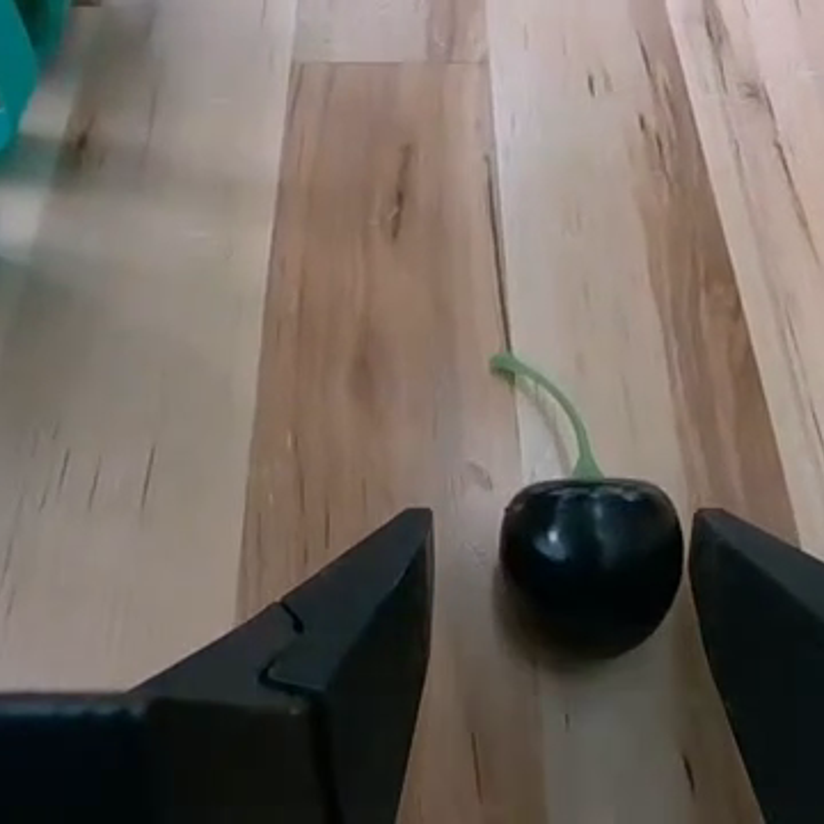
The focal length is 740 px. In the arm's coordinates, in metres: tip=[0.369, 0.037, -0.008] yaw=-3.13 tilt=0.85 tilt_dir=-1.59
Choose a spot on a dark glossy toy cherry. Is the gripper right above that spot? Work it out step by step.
Dark glossy toy cherry: at (589, 561)
Going straight down, the gripper lands at: (576, 548)
Error right in the image ≈ 0.000 m
Error up in the image ≈ -0.005 m
Image right, in the arm's axes = (cos(yaw), sin(yaw)) = (cos(-3.13), sin(-3.13)) = (-1.000, -0.012)
Image up, in the arm's axes = (-sin(yaw), cos(yaw)) = (0.012, -1.000)
Move = error right · image right + error up · image up = 0.000 · (-1.000, -0.012) + (-0.005) · (0.012, -1.000) = (0.000, 0.005) m
Target = tip + move = (0.369, 0.037) + (0.000, 0.005) = (0.369, 0.042) m
Distance to move = √(0.000² + 0.005²) = 0.005 m
Lined up (within 0.02 m)? 0.005 < 0.02, so yes
